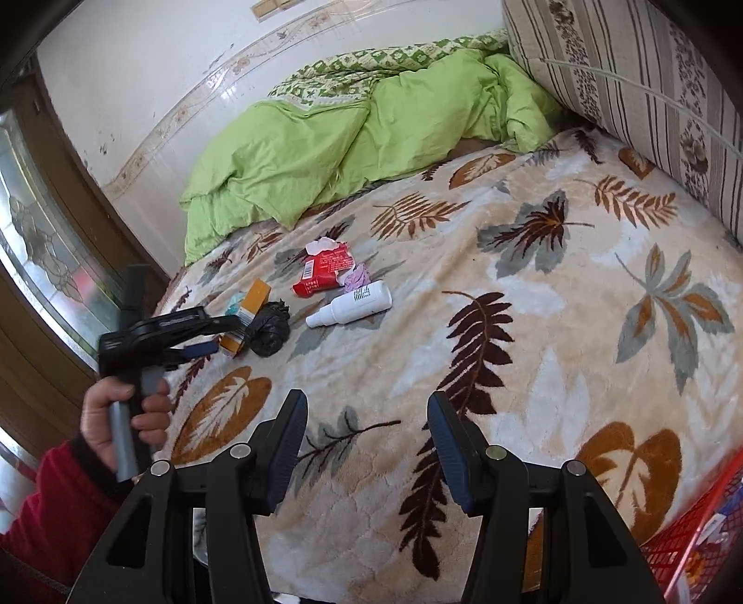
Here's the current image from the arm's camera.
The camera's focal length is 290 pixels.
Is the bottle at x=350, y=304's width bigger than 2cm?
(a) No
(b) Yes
(b) Yes
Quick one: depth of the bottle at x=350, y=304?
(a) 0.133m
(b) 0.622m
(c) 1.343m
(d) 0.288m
(d) 0.288m
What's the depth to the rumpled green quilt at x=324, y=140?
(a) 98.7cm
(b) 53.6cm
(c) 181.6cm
(b) 53.6cm
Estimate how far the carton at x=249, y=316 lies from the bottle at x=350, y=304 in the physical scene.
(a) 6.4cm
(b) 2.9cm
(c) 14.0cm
(c) 14.0cm
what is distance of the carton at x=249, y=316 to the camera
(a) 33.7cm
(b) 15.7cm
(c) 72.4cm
(a) 33.7cm
